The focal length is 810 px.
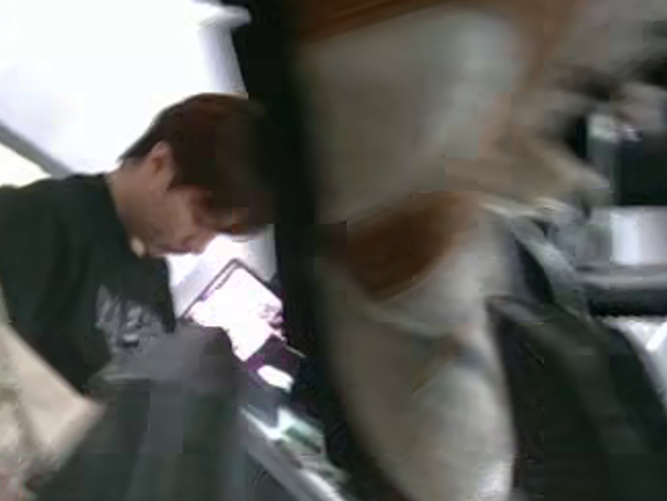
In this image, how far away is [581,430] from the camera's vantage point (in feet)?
0.243

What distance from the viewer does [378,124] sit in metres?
0.090

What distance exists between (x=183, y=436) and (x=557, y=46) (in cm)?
5.8

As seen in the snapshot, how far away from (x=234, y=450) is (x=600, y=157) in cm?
15.9

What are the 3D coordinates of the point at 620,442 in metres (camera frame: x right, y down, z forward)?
(0.024, 0.016, 0.069)

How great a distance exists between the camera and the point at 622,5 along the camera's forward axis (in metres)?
0.093

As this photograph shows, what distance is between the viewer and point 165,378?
0.077 meters

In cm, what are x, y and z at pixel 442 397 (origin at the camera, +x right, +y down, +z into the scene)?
(1.4, 1.9, 10.9)

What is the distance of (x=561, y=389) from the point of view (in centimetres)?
7.9

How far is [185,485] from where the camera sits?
6.5cm

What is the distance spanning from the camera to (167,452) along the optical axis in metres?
0.067

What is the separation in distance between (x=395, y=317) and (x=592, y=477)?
0.122ft

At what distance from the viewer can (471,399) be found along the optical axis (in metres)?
0.109

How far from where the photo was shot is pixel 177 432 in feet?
0.228

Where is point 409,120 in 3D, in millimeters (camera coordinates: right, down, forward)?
(8, -14, 90)
